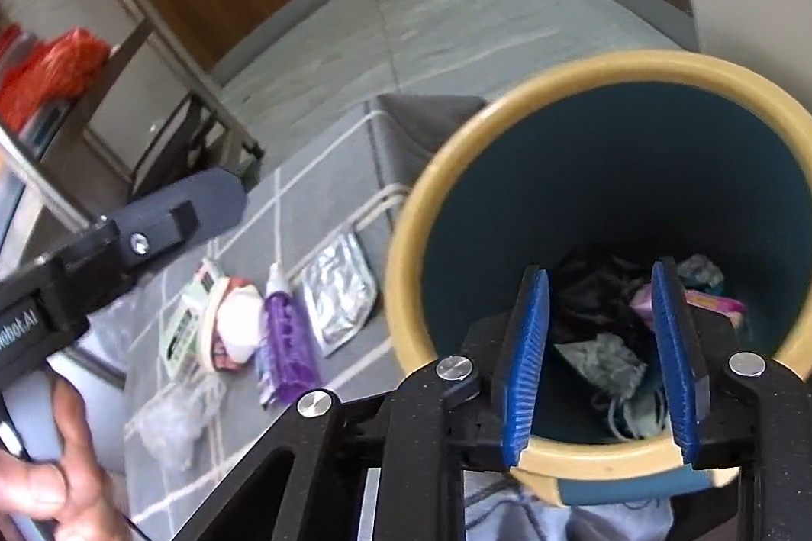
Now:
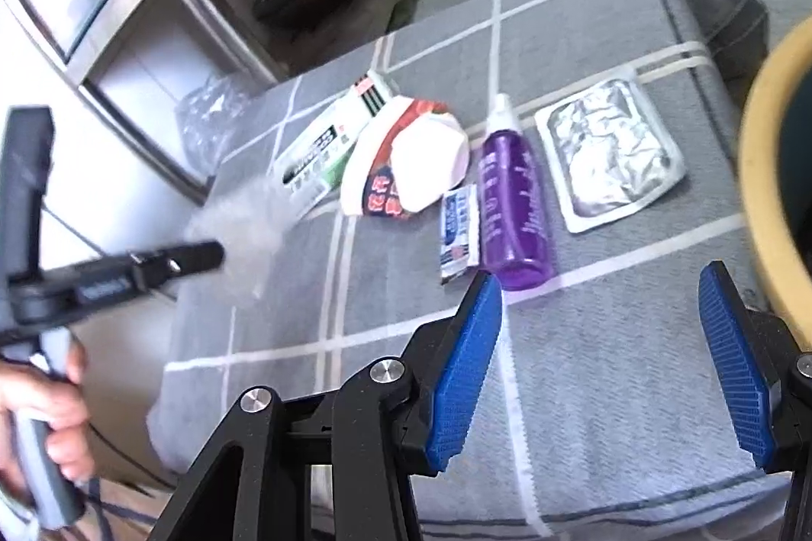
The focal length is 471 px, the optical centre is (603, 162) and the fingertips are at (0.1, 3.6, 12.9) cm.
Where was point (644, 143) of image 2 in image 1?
[353, 281]
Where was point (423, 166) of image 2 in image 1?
[238, 329]
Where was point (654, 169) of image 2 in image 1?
[360, 299]
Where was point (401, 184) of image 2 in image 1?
[228, 345]
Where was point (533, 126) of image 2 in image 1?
[300, 281]
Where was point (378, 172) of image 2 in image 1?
[216, 339]
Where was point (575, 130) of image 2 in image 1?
[316, 281]
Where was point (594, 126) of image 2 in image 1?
[326, 275]
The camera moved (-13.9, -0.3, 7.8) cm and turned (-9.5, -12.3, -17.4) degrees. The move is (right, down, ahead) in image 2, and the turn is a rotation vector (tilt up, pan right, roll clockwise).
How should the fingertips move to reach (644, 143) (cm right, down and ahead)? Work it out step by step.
In image 1: (353, 281)
Lens distortion: too large to triangulate
Estimated depth: about 24.6 cm
Right of the camera = (x - centre x) * depth / focal length = (644 - 603) * 24.6 / 471 = 2.1 cm
Down from the camera = (y - centre y) * depth / focal length = (143 - 162) * 24.6 / 471 = -1.0 cm
Offset = (right, down, depth) - fingertips = (2.1, -1.0, 24.6) - (0.1, 3.6, 12.9) = (2.0, -4.6, 11.7) cm
Between the fingers? no
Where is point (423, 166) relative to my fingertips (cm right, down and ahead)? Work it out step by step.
In image 1: (238, 329)
Lens distortion: too large to triangulate
Estimated depth: about 26.9 cm
Right of the camera: about -10.8 cm
Down from the camera: about 0.3 cm
Offset = (right, down, depth) - fingertips = (-10.8, 0.3, 26.9) - (0.1, 3.6, 12.9) = (-10.9, -3.3, 14.0) cm
Between the fingers? no
